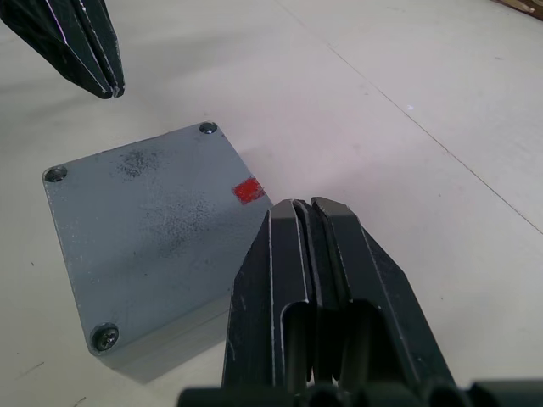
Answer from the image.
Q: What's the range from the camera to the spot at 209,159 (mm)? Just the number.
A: 140
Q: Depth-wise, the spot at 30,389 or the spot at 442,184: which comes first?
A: spot at 30,389
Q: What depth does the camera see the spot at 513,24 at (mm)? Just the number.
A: 366
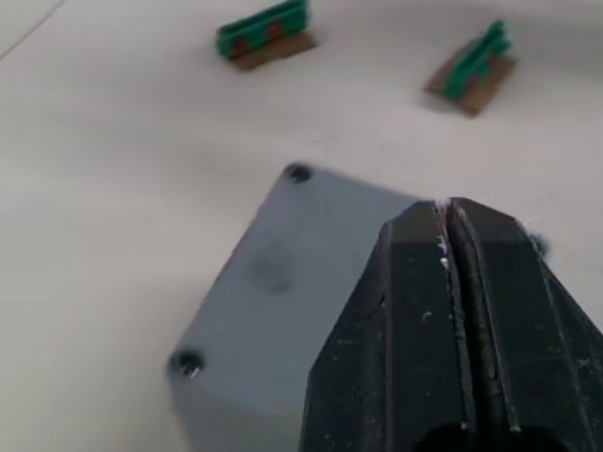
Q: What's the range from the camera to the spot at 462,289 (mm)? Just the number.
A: 71
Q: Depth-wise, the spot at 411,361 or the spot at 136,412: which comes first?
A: spot at 411,361
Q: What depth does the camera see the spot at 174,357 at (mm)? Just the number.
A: 146
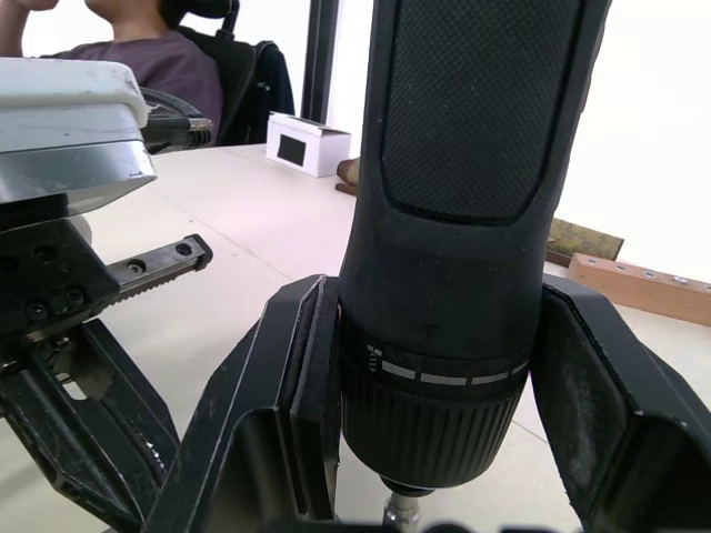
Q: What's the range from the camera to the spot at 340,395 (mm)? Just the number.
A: 88
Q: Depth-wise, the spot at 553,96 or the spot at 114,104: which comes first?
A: spot at 553,96
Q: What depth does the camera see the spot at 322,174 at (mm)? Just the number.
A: 732
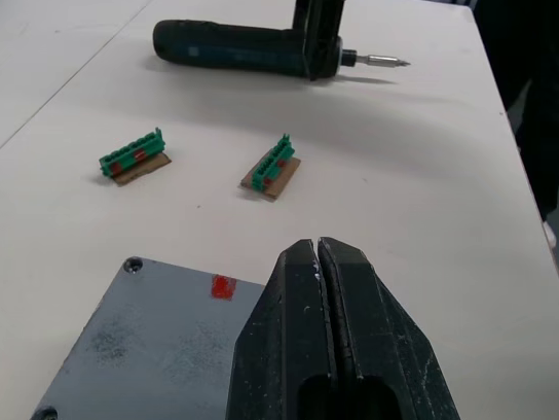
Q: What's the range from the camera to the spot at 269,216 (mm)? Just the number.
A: 249
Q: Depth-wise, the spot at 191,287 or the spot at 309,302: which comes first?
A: spot at 309,302
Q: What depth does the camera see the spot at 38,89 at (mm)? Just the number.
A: 328
